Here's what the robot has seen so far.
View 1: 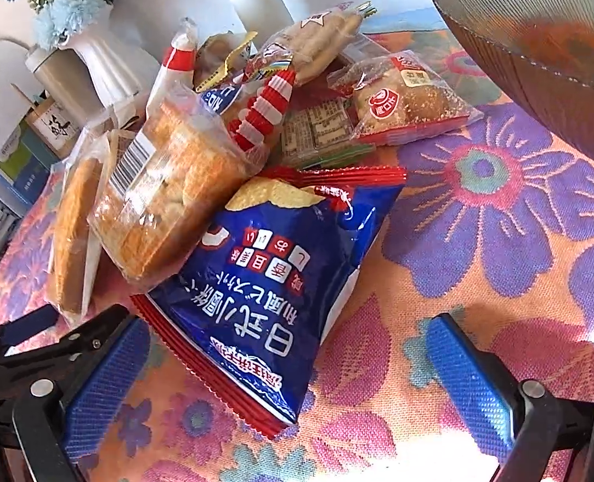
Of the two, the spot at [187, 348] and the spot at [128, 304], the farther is the spot at [128, 304].
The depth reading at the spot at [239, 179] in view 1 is 5 in.
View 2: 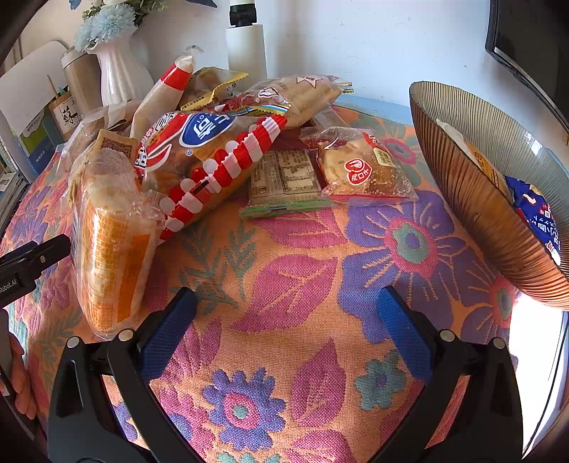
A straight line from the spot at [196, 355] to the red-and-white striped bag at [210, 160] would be 4 in long.
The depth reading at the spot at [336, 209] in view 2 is 6 in.
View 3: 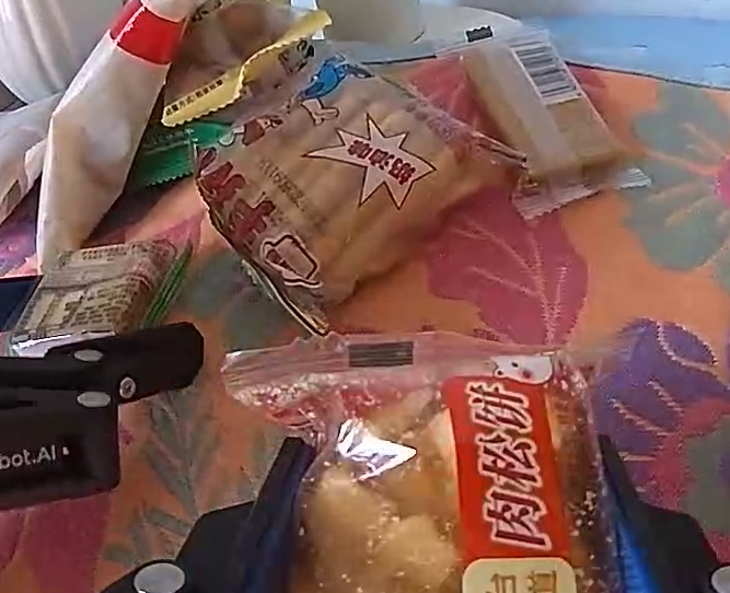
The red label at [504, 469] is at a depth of 4 in.
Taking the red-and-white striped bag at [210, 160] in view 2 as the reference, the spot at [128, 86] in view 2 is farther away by 4 in.
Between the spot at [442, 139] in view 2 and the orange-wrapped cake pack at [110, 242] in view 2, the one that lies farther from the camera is the spot at [442, 139] in view 2.
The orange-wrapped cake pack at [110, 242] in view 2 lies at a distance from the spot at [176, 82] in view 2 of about 5 in.
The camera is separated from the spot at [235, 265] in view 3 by 9 in.
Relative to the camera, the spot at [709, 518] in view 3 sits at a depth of 5 in.
